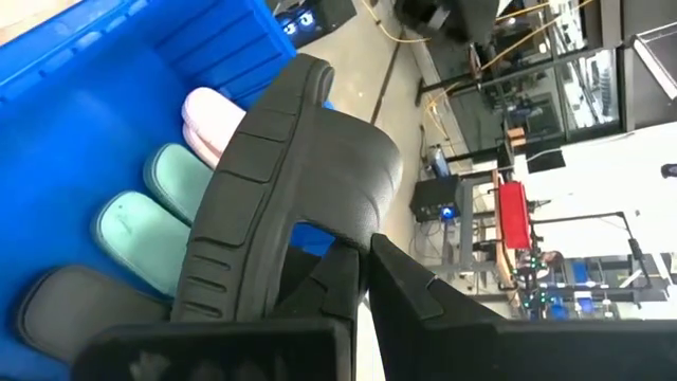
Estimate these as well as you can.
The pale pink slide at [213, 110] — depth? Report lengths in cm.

50.5 cm

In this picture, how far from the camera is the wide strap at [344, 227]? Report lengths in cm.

10.4 cm

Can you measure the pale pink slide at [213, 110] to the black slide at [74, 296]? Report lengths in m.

0.289 m

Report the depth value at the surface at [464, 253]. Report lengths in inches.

128.0 in

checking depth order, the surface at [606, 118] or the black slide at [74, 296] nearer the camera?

The black slide at [74, 296]

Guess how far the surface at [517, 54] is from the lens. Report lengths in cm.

431.8 cm

